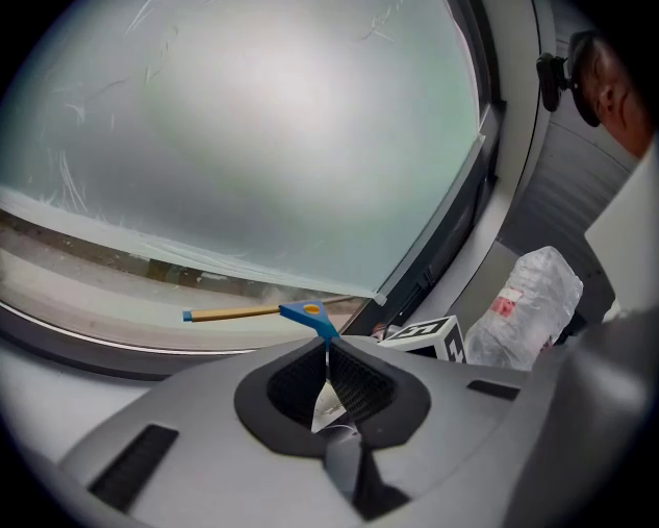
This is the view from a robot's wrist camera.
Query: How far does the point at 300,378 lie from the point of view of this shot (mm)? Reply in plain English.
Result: The image puts the point at 300,378 at a depth of 77 millimetres.
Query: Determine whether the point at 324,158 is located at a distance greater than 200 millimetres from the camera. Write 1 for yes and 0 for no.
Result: 1
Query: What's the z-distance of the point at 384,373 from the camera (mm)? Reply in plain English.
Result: From the viewpoint of this photo, the point at 384,373 is 62 millimetres away.
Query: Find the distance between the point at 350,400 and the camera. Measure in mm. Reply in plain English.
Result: The point at 350,400 appears at a camera distance of 81 millimetres.
